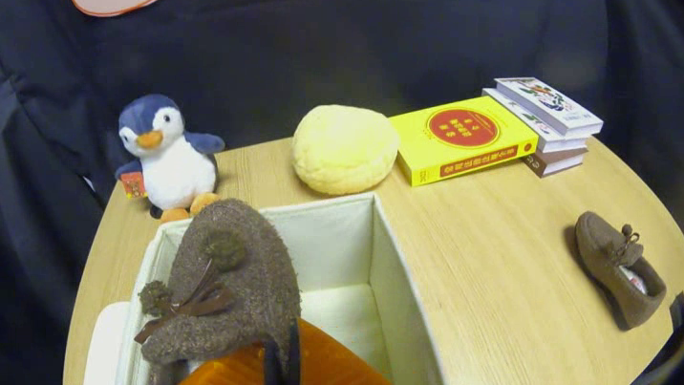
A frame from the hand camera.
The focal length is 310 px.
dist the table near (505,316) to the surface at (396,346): 17.0 centimetres
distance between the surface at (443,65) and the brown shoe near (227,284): 76.3 centimetres
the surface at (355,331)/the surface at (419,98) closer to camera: the surface at (355,331)
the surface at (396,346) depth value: 24.5 centimetres
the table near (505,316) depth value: 31.8 centimetres
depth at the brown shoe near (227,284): 12.6 centimetres
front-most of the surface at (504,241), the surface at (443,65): the surface at (504,241)
